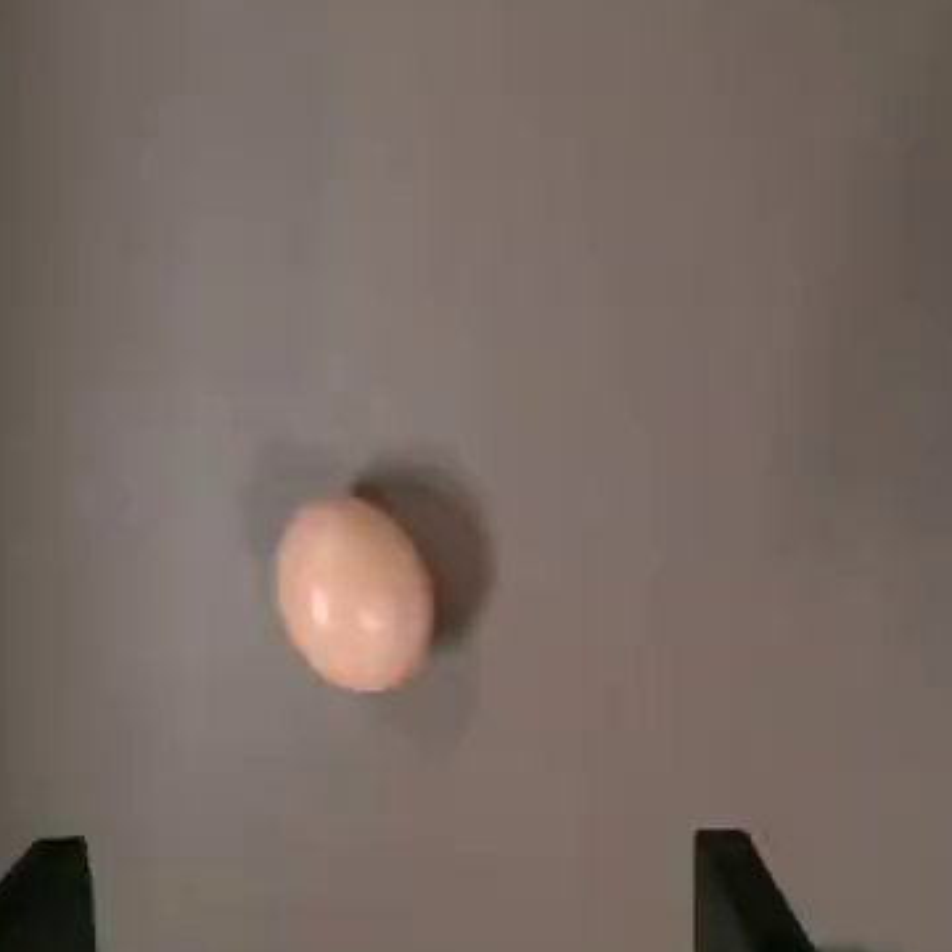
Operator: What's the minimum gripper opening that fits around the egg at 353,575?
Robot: Something like 4.4 centimeters.
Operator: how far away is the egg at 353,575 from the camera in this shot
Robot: It's about 27.9 centimeters away.
